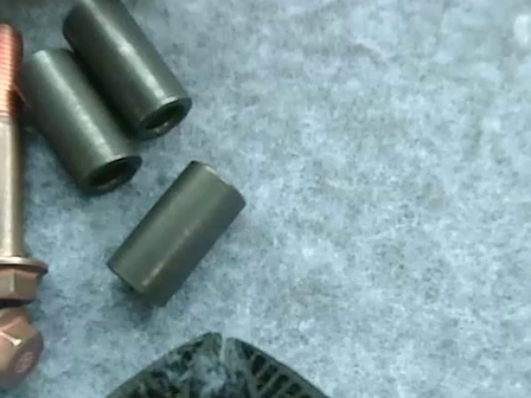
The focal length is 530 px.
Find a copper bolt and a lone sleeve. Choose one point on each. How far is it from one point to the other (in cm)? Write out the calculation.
Copper bolt: pixel (1, 164), depth ≈ 13.4 cm
Lone sleeve: pixel (178, 230), depth ≈ 12.5 cm
Difference across the image ≈ 4.8 cm
Depth difference = 13.4 - 12.5 = 0.9 cm
Distance = √(difference across the image² + depth difference²) = √(4.8² + 0.9²) = 4.9 cm
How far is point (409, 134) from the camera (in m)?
0.147
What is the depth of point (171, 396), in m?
0.104
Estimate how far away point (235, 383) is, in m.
0.111
